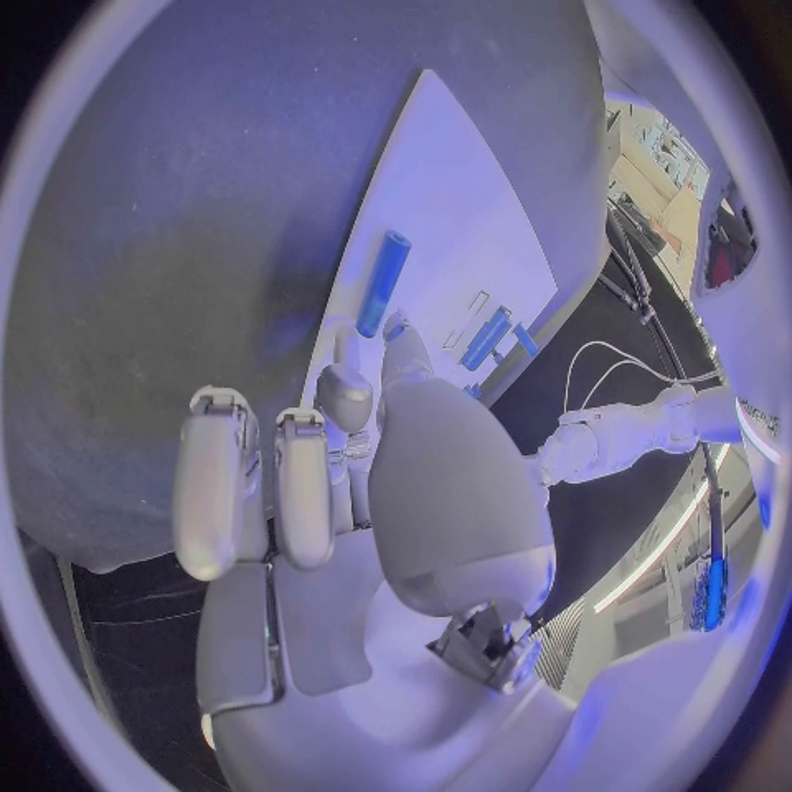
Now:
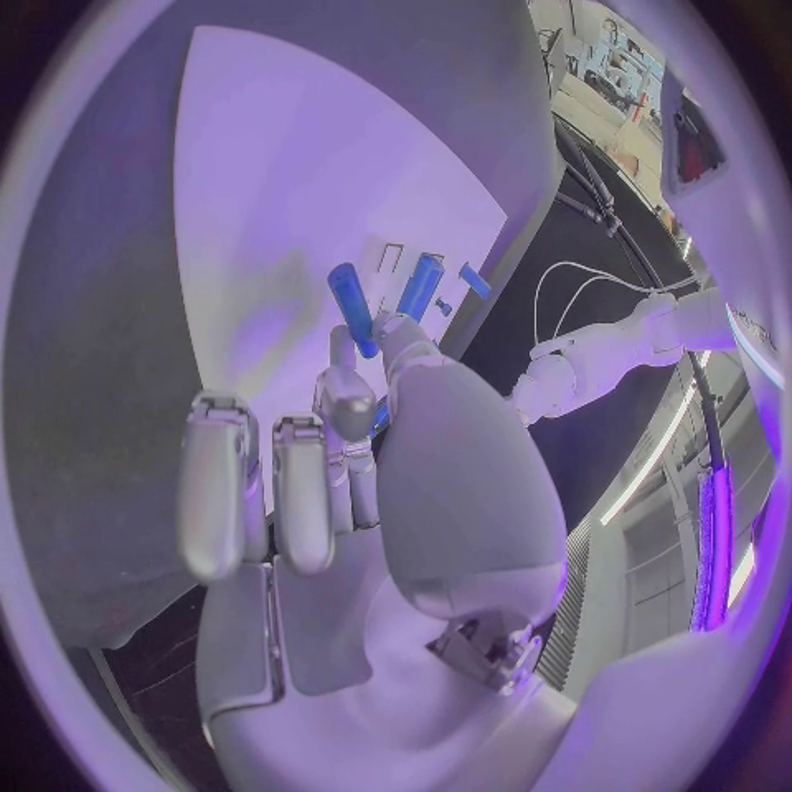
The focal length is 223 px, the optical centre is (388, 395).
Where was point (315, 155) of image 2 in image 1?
[459, 209]
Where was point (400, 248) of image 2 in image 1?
[487, 296]
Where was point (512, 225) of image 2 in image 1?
[560, 296]
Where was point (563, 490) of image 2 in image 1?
[565, 564]
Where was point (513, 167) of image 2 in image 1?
[571, 248]
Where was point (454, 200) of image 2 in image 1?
[526, 268]
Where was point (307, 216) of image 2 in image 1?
[440, 250]
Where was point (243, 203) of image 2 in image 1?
[409, 221]
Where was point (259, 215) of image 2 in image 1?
[415, 234]
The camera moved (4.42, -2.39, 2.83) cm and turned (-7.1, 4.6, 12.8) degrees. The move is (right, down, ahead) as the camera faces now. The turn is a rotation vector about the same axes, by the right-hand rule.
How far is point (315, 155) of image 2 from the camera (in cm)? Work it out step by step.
Same point in image 1: (459, 209)
Lens distortion: too large to triangulate
Depth by eye ~ 7.5 cm
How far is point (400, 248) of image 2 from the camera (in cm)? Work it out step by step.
Same point in image 1: (487, 296)
Lens distortion: too large to triangulate
Depth by eye ~ 14.3 cm
